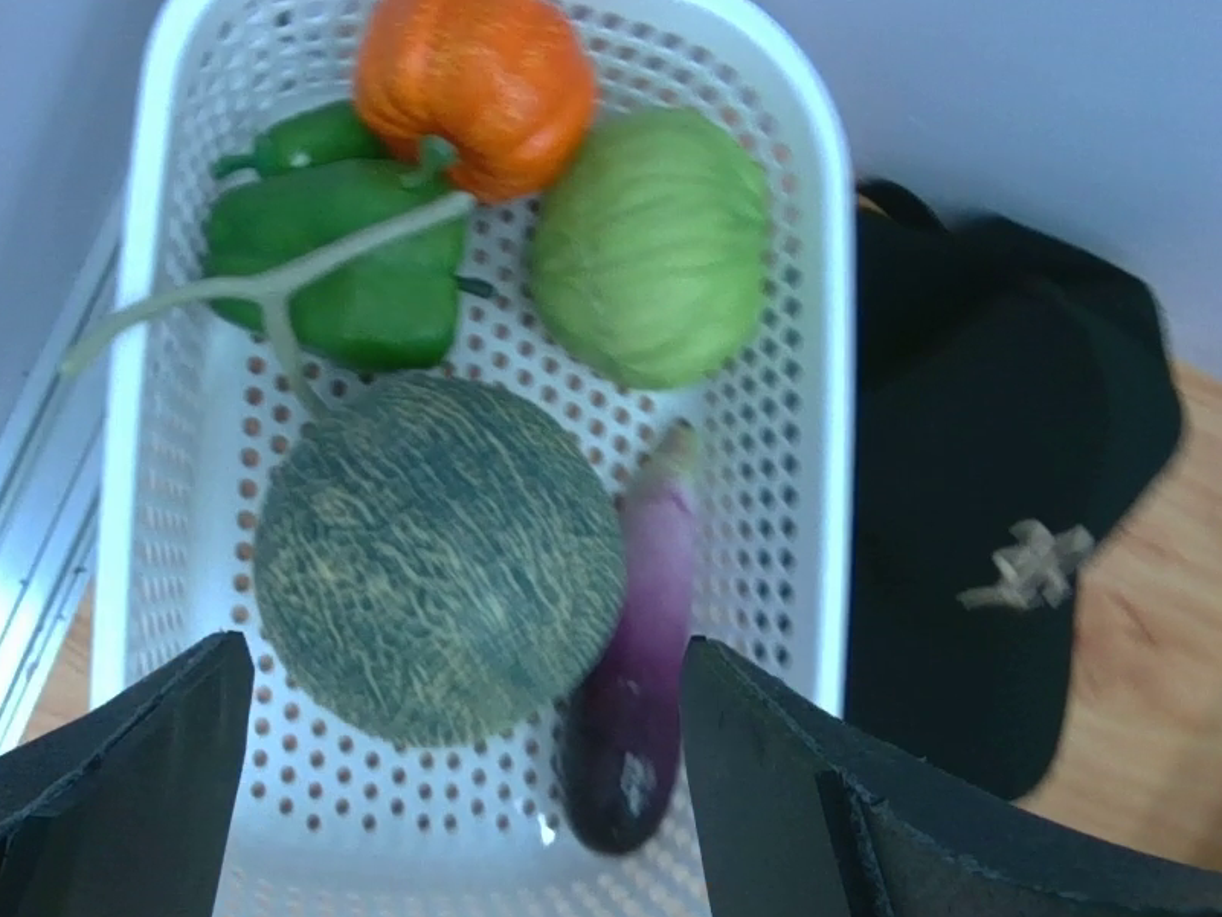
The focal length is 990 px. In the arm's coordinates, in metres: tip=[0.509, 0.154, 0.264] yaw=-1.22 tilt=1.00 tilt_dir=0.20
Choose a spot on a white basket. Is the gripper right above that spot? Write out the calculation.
White basket: pixel (806, 437)
Going straight down, the gripper lands at: (358, 655)
Offset right in the image ≈ 0.164 m
Offset up in the image ≈ 0.079 m
Image right, in the arm's axes = (cos(yaw), sin(yaw)) = (cos(-1.22), sin(-1.22)) = (0.344, -0.939)
Image up, in the arm's axes = (-sin(yaw), cos(yaw)) = (0.939, 0.344)
Move = offset right × image right + offset up × image up = 0.164 × (0.344, -0.939) + 0.079 × (0.939, 0.344) = (0.131, -0.127) m
Target = tip + move = (0.509, 0.154) + (0.131, -0.127) = (0.640, 0.027) m
Length of the move = √(0.131² + (-0.127)²) = 0.182 m
Lined up (within 0.02 m)? 0.182 ≥ 0.02, so no
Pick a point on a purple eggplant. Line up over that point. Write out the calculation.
Purple eggplant: pixel (632, 666)
Going straight down, the gripper lands at: (358, 655)
Offset right in the image ≈ 0.113 m
Offset up in the image ≈ -0.004 m
Image right, in the arm's axes = (cos(yaw), sin(yaw)) = (cos(-1.22), sin(-1.22)) = (0.344, -0.939)
Image up, in the arm's axes = (-sin(yaw), cos(yaw)) = (0.939, 0.344)
Move = offset right × image right + offset up × image up = 0.113 × (0.344, -0.939) + (-0.004) × (0.939, 0.344) = (0.035, -0.107) m
Target = tip + move = (0.509, 0.154) + (0.035, -0.107) = (0.544, 0.047) m
Length of the move = √(0.035² + (-0.107)²) = 0.113 m
Lined up before moving (within 0.02 m)? 0.113 ≥ 0.02, so no
